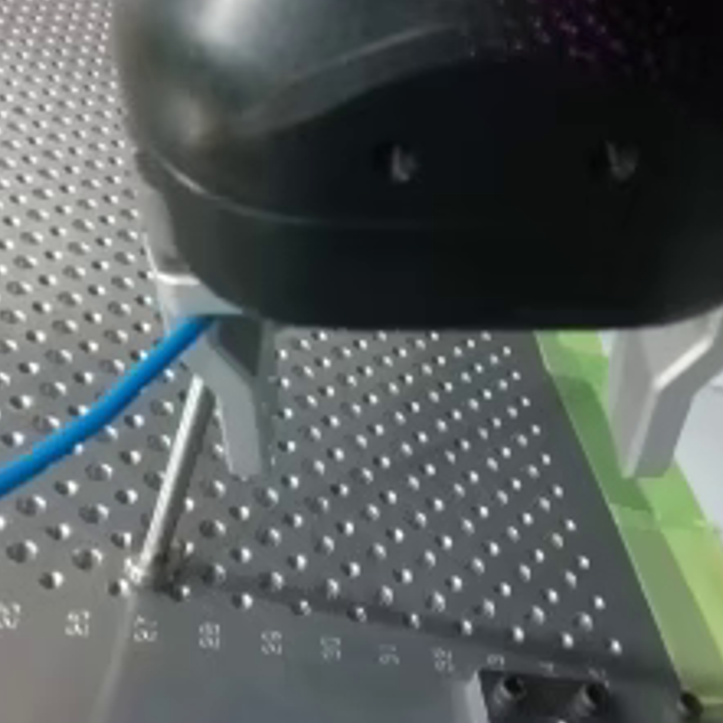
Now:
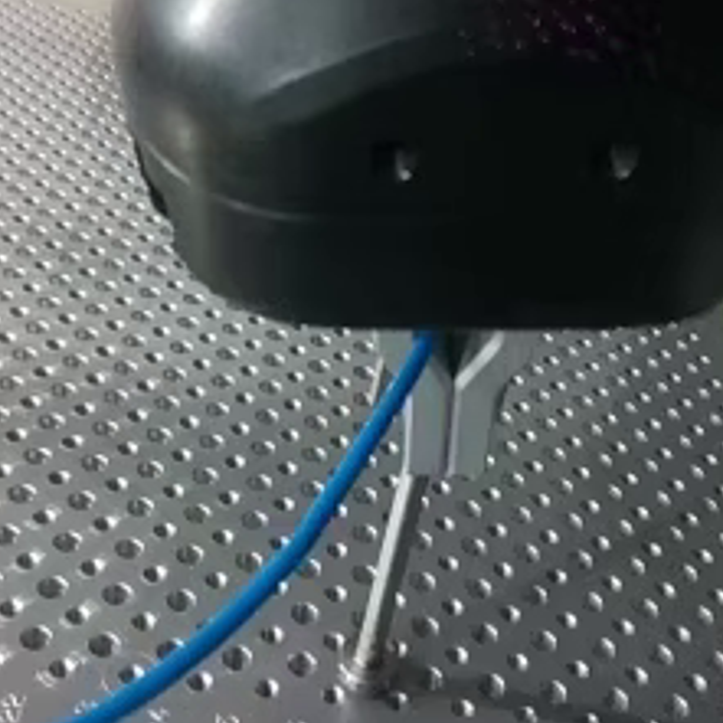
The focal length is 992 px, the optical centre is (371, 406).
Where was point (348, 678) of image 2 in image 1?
[133, 572]
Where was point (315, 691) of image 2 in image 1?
[100, 584]
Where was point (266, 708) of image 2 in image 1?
[49, 597]
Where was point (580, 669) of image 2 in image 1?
[353, 569]
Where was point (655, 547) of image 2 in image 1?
[430, 468]
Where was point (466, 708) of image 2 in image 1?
[245, 601]
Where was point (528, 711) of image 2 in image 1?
[302, 604]
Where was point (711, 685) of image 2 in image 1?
[466, 585]
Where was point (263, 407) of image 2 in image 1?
[62, 318]
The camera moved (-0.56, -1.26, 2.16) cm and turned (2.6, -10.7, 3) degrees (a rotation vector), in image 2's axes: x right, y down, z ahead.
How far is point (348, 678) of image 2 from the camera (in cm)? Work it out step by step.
In image 1: (133, 572)
Lens distortion: small
Without the rotation = (133, 572) rotated by (-2.6, 10.7, -3) degrees = (331, 621)
Shift in y = 621 - 678 = -57 px
Pixels from centre = 621 - 406 = 215 px
Depth = (focal length * move down - pixels from centre * move ahead) / shift = (992 * (-1.26) - 215 * 2.16) / (-57) = (-1249.92 - 464.4) / (-57) = -1714.32 / (-57) = 30.1 cm
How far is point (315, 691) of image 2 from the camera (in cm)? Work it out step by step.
In image 1: (100, 584)
Lens distortion: small
Without the rotation = (100, 584) rotated by (-2.6, 10.7, -3) degrees = (300, 633)
Shift in y = 633 - 691 = -58 px
Pixels from centre = 633 - 406 = 227 px
Depth = (focal length * move down - pixels from centre * move ahead) / shift = (992 * (-1.26) - 227 * 2.16) / (-58) = (-1249.92 - 490.32) / (-58) = -1740.24 / (-58) = 30.0 cm
